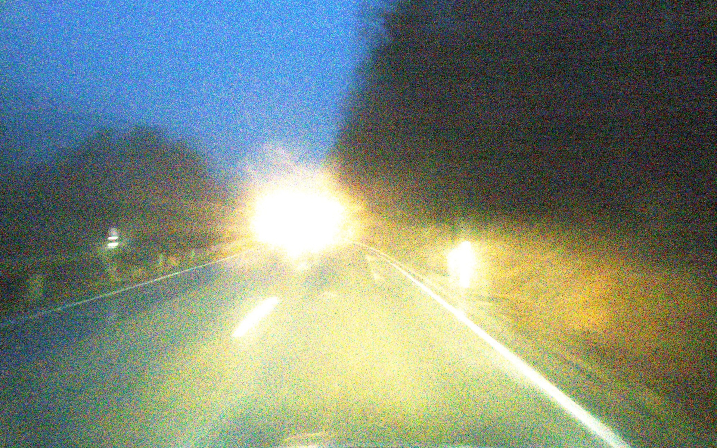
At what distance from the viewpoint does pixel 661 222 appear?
35.1 ft

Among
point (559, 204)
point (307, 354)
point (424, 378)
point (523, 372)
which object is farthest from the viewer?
point (559, 204)

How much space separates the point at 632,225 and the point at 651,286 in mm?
3686

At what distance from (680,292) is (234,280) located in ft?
35.7

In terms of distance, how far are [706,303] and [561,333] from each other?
179cm

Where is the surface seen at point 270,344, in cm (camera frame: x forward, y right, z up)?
(755, -118, -149)

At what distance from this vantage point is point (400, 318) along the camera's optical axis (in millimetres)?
9665

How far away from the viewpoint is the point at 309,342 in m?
7.73

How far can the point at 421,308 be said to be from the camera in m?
11.0

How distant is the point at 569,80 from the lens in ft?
55.9

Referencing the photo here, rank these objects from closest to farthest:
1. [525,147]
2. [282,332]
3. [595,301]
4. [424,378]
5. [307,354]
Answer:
[424,378] → [307,354] → [282,332] → [595,301] → [525,147]

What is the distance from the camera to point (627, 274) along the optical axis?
1006cm

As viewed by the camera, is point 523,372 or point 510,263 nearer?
point 523,372

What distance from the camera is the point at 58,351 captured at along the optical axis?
23.0ft

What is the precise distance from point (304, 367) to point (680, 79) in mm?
9426

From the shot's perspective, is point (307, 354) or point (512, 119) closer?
point (307, 354)

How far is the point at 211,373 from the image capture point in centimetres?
624

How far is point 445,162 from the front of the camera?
33.8 m

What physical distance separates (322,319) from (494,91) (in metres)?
16.6

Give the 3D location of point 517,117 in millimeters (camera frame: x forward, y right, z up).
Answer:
(21805, 5538, 3557)

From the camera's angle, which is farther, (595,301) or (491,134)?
(491,134)

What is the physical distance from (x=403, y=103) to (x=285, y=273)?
1813 centimetres

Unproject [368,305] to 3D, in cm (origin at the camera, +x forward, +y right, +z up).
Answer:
(1122, 7, -152)
